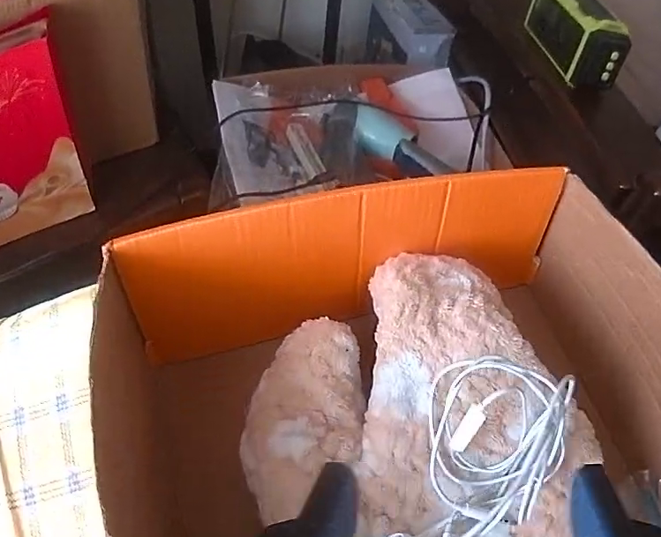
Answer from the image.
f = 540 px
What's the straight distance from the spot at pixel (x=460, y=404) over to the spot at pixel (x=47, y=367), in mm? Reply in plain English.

A string stretched from the spot at pixel (x=460, y=404) to the spot at pixel (x=47, y=367) would measure 235 millimeters.

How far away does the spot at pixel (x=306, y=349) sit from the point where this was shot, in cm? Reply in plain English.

Along the camera's viewing axis, the spot at pixel (x=306, y=349) is 25.1 centimeters out.

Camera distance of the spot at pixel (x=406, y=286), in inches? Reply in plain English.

The distance from the camera to the spot at pixel (x=406, y=286) is 9.8 inches.

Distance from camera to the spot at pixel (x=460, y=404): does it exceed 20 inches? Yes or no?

No.

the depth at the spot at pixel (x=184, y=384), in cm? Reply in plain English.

Measured from the camera, the spot at pixel (x=184, y=384) is 28.3 centimeters away.

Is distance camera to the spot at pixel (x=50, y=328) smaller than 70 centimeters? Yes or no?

Yes.

